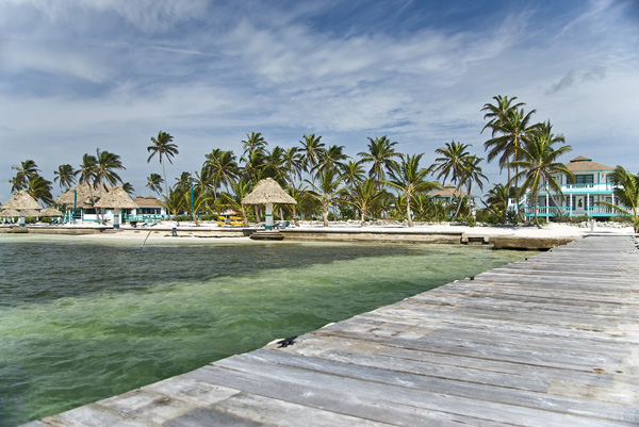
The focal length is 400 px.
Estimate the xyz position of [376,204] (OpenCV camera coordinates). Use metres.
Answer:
(4.86, -0.73, 34.16)

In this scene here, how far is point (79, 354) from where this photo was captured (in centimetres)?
476

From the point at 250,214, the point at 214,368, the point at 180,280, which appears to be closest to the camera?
the point at 214,368

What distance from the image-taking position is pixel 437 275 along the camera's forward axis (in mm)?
10523

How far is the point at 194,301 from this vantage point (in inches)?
298

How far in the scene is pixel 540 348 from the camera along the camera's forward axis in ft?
8.75

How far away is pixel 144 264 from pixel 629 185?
76.9ft

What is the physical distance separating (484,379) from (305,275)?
28.9 feet

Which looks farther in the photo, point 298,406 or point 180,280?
point 180,280

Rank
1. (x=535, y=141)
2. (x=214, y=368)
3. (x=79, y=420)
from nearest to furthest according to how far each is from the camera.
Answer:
(x=79, y=420)
(x=214, y=368)
(x=535, y=141)

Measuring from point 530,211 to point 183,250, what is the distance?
34916 mm

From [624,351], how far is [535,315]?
110 centimetres

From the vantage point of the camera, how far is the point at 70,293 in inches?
334

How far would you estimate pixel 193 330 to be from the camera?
5648 mm

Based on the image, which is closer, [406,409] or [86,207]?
[406,409]

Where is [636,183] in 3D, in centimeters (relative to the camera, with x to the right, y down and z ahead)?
(1694, -159, 2142)

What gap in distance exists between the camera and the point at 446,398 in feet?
6.00

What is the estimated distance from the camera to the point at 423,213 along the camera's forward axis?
1540 inches

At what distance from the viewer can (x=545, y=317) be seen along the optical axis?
3.59 meters

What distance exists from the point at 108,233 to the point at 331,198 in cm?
1740

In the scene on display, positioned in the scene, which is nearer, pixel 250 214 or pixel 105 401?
pixel 105 401

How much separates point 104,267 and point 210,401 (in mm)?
12558

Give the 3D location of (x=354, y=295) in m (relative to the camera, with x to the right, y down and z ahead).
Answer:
(0.69, 1.63, 7.99)
